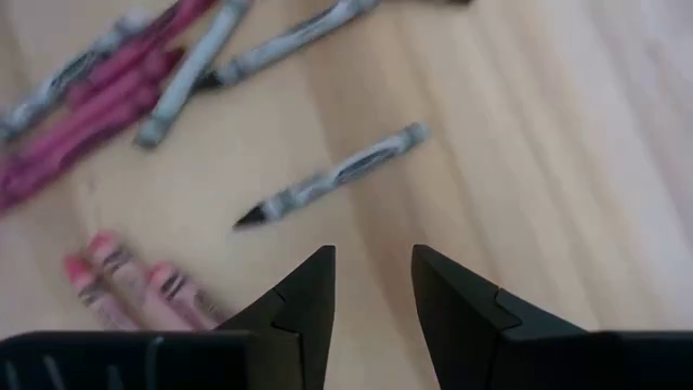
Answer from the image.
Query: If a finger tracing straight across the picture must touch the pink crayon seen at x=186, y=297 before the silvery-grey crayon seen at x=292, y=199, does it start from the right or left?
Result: left
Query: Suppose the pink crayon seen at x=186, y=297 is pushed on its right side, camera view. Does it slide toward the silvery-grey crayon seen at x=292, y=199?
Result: no
